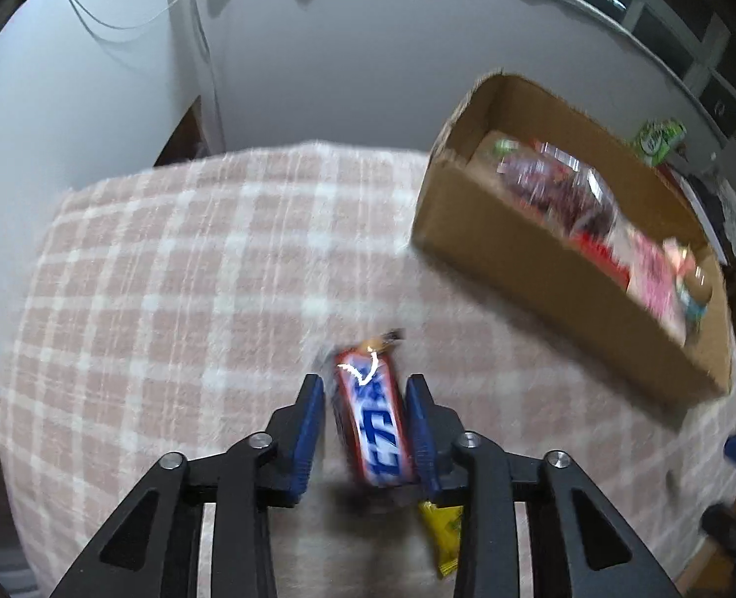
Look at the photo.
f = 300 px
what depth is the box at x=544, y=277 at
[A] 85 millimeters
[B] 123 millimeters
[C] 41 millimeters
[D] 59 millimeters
B
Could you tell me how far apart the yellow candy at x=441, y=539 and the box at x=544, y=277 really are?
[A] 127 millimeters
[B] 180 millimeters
A
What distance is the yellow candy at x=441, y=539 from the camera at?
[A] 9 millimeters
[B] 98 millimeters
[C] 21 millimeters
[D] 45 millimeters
B
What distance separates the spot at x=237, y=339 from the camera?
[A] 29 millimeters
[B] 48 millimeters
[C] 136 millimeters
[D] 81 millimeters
C
